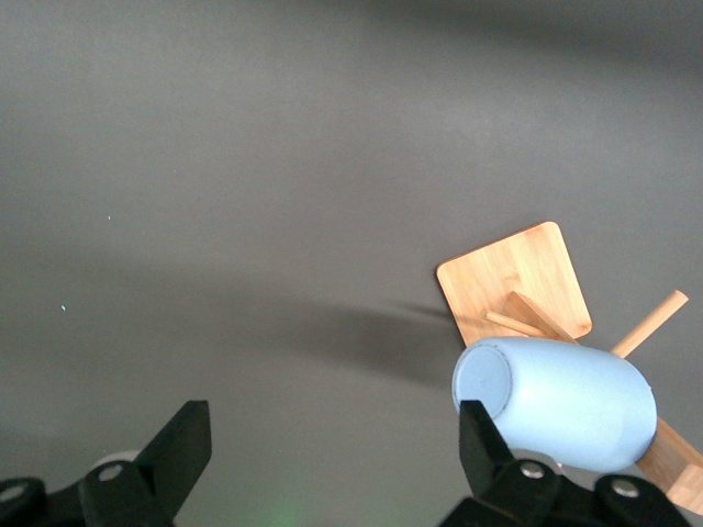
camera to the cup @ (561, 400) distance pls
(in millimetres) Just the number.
225

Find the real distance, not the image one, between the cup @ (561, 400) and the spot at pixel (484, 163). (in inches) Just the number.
14.1

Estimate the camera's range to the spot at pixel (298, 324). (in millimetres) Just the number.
576

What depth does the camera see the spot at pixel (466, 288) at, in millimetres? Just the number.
540

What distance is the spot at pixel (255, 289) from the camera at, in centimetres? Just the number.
57.0

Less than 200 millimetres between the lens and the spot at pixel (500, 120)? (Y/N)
N

